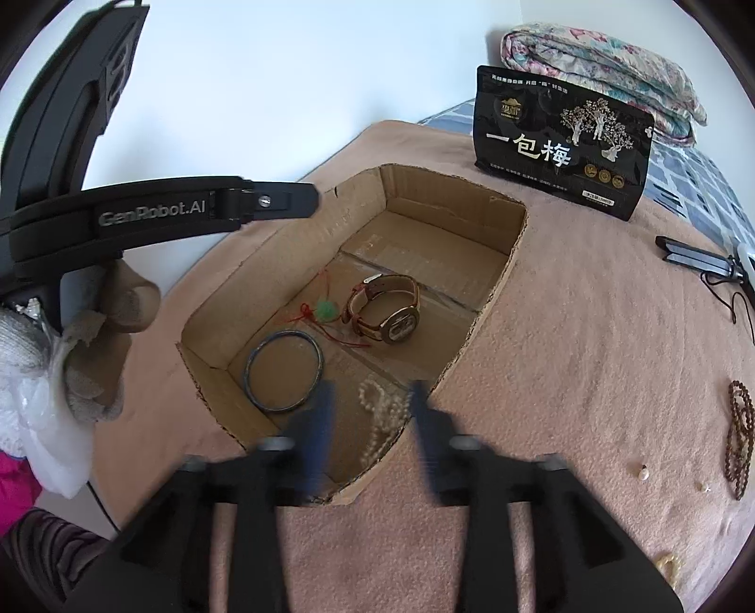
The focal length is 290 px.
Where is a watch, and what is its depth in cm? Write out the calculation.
Location: (397, 326)
Edges: (344, 307), (419, 309)
Apparent span = √((419 − 344)² + (309 − 307)²) = 75 px
Real span ≈ 5.7 cm
Depth = focal length × real span ÷ apparent span = 290 × 5.7 ÷ 75 = 22.0 cm
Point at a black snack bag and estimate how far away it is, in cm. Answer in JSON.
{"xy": [559, 137], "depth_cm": 24.6}
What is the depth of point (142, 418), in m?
0.221
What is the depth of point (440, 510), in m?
0.146
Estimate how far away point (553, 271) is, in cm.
23.3
